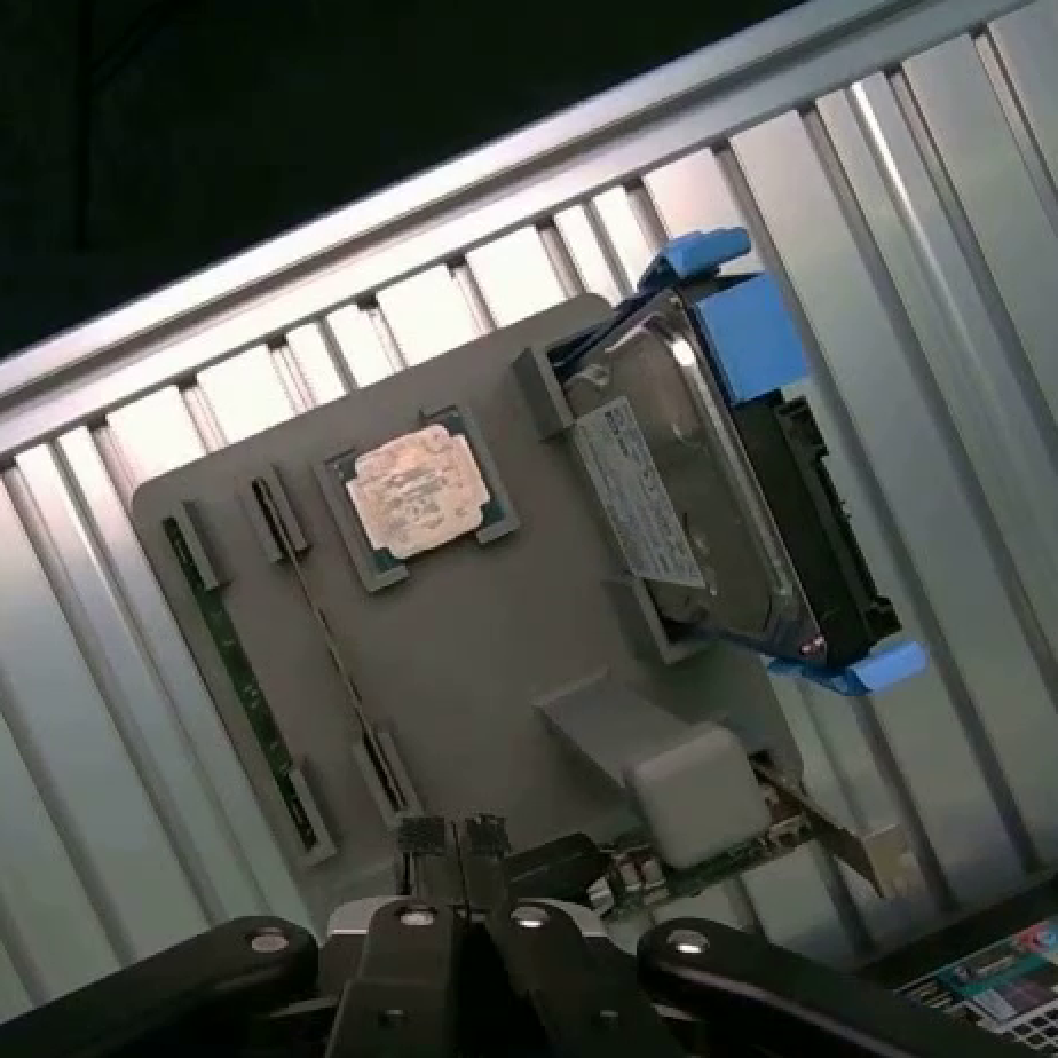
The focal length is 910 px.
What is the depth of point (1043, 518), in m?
0.373
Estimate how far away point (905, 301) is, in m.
0.371
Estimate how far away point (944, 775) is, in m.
0.373
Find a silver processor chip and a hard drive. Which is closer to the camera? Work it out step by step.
Silver processor chip: pixel (415, 491), depth: about 34.5 cm
Hard drive: pixel (715, 495), depth: about 23.1 cm
Compare the depths: 23.1 < 34.5
Closer: hard drive
